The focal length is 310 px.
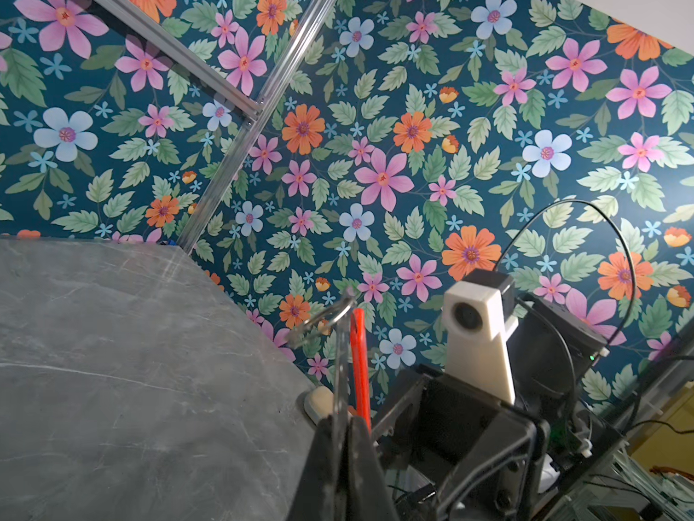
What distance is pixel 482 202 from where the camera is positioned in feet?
2.202

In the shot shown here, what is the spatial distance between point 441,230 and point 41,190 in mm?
765

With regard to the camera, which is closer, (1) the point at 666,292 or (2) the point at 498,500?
(2) the point at 498,500

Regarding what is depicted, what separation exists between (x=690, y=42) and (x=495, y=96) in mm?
321

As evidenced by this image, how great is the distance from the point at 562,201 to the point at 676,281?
0.234 meters

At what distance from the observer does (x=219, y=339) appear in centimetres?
63.4

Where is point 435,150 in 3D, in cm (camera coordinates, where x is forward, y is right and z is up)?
(70.0, 19.8, 23.3)

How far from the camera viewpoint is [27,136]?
18.71 inches

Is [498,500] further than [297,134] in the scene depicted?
No

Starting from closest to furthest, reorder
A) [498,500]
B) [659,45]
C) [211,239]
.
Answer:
[498,500], [659,45], [211,239]

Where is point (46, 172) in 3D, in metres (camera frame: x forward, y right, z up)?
(0.522, -0.514, 0.141)

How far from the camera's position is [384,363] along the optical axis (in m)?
0.743

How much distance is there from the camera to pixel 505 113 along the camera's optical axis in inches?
25.76

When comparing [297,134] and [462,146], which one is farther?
[297,134]

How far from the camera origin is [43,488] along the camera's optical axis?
0.970ft

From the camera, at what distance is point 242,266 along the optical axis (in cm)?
85.0

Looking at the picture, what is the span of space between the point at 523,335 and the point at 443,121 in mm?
553

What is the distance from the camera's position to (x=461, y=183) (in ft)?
2.243

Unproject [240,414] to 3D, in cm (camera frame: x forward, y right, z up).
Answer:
(51.5, -17.8, -24.0)

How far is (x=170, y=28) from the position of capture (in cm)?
54.3

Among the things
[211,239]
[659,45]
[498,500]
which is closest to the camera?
[498,500]

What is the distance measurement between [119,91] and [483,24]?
0.734 metres

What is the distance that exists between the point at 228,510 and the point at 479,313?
0.397 metres
